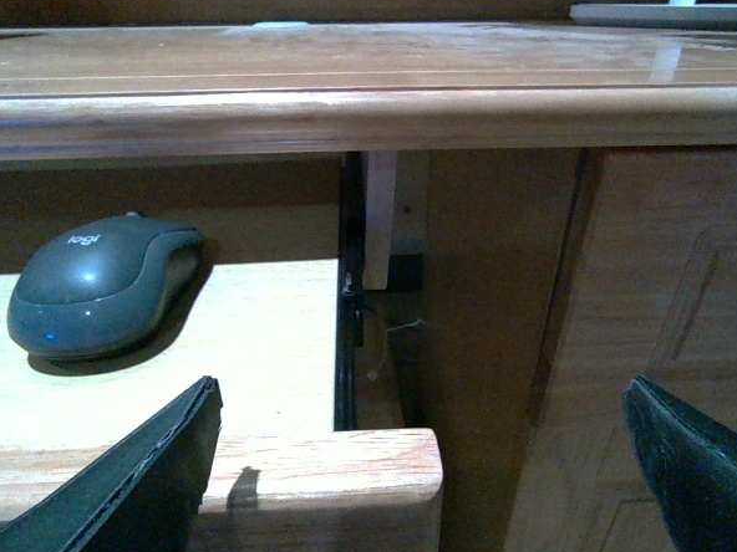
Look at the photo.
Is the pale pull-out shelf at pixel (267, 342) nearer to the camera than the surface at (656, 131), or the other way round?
the pale pull-out shelf at pixel (267, 342)

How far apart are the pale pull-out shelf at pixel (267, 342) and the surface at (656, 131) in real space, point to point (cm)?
about 19.3 centimetres

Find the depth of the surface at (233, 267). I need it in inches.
about 9.4 inches

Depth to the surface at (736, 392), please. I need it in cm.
about 32.2 centimetres

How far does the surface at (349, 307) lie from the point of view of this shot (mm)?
about 206 millimetres

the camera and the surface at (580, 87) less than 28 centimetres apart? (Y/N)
Y

